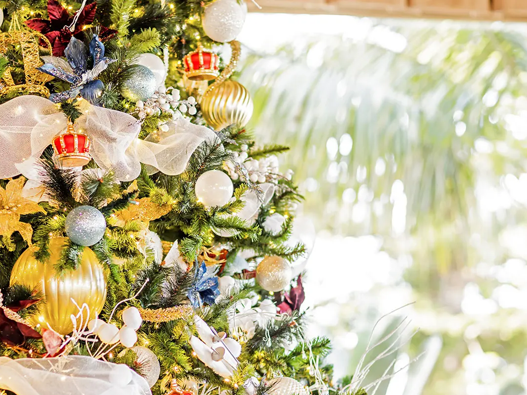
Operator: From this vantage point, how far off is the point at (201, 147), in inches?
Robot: Depth: 66.8 inches.
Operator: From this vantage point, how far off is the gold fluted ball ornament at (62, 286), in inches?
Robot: Depth: 59.8 inches.
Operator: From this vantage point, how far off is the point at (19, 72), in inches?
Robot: Depth: 65.9 inches.
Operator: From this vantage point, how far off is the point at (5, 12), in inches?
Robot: Depth: 65.2 inches.
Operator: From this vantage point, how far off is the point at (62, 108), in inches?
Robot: Depth: 61.7 inches.
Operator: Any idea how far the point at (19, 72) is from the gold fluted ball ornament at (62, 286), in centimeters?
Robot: Somewhere around 48.9 centimeters.
